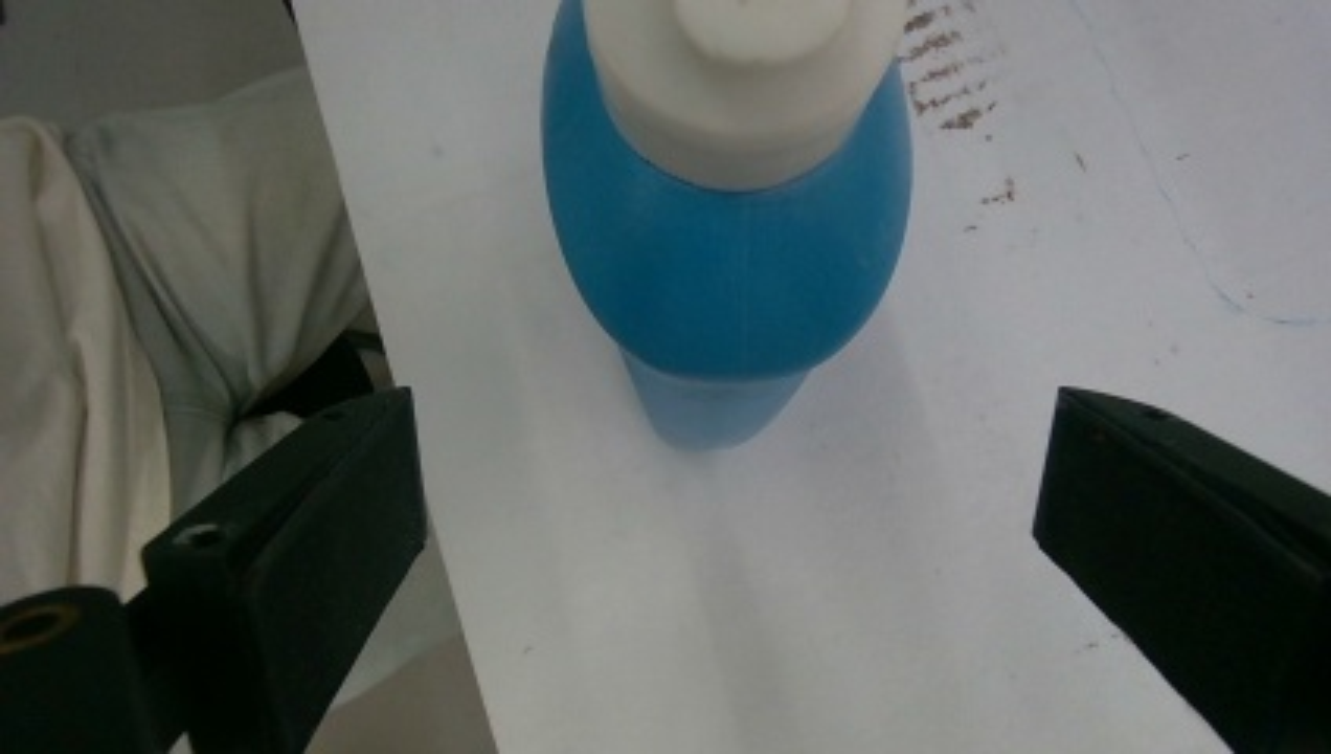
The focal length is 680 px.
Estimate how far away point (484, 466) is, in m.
0.25
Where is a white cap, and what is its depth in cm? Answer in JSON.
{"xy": [742, 80], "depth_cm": 6.2}
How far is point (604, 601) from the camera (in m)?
0.24
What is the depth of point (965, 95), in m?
0.27
